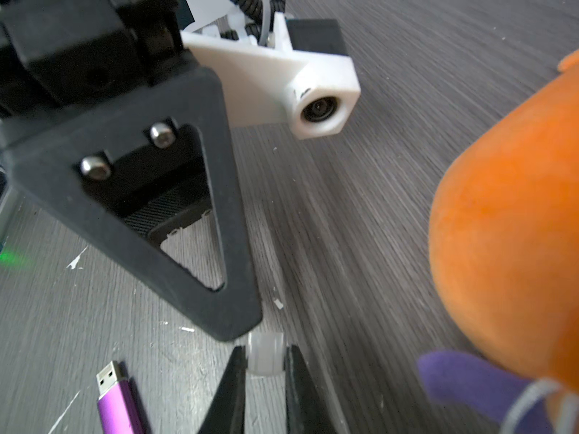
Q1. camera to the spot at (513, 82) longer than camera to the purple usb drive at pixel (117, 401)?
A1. Yep.

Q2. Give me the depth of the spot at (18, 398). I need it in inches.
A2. 5.6 in.

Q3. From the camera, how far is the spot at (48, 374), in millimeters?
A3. 145 mm.

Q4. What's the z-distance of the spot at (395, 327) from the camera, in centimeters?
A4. 12.0 cm.

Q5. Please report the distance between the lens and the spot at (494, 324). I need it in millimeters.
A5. 66 mm.

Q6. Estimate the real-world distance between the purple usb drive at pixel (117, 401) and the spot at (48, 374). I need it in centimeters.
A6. 7.0 cm.

